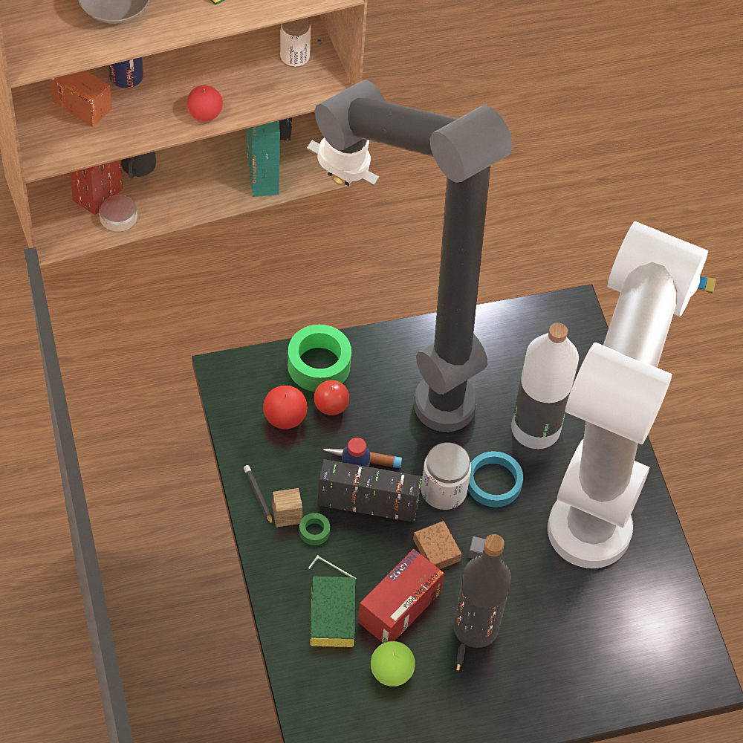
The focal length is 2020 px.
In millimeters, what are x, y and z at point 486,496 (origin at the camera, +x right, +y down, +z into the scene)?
(197, 215, 3458)

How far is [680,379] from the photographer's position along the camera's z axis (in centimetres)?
443.2

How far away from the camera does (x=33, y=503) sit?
418.8 cm

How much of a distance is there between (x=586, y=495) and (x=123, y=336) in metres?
1.479

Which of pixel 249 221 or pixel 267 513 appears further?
pixel 249 221

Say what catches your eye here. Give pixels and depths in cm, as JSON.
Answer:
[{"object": "pencil", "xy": [258, 493], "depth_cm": 345.5}]

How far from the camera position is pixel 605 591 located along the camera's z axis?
3.399m

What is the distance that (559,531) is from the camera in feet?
11.208

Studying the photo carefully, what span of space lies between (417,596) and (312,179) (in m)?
1.611

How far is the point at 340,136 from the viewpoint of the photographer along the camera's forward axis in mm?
3228

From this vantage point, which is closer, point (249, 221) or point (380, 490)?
point (380, 490)

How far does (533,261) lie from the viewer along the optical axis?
4.582 meters

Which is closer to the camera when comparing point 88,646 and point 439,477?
point 439,477

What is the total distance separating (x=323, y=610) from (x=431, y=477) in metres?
0.292

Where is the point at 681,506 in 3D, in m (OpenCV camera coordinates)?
(0.655, 0.285, 4.261)

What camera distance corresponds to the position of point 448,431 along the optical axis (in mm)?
3545

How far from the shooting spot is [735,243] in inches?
182.62

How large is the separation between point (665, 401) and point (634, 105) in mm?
835
